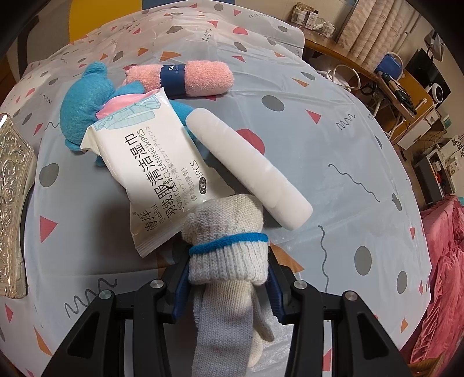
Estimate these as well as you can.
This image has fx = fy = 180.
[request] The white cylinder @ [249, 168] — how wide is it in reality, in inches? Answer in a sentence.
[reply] Width-wise, the white cylinder @ [249, 168] comes in at 0.8 inches.
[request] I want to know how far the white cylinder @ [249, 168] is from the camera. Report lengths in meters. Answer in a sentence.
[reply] In camera coordinates, the white cylinder @ [249, 168] has a depth of 0.104 meters.
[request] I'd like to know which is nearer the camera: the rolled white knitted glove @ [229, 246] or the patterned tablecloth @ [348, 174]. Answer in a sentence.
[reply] Between the rolled white knitted glove @ [229, 246] and the patterned tablecloth @ [348, 174], the lens is nearest to the rolled white knitted glove.
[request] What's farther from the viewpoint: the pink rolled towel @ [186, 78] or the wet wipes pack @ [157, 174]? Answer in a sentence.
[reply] In terms of distance to the camera, between the pink rolled towel @ [186, 78] and the wet wipes pack @ [157, 174] the larger belongs to the pink rolled towel.
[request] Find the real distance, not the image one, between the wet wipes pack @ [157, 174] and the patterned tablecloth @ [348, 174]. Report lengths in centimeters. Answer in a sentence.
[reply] The wet wipes pack @ [157, 174] and the patterned tablecloth @ [348, 174] sit about 20.3 centimeters from each other.
